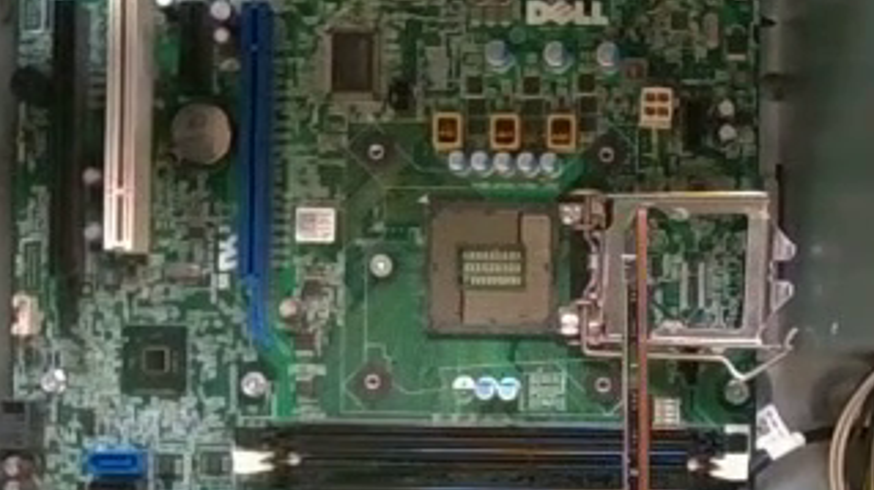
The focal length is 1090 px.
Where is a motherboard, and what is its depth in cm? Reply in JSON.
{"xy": [343, 160], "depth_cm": 35.4}
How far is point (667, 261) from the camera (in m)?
0.35
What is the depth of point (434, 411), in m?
0.35
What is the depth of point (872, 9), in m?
0.25
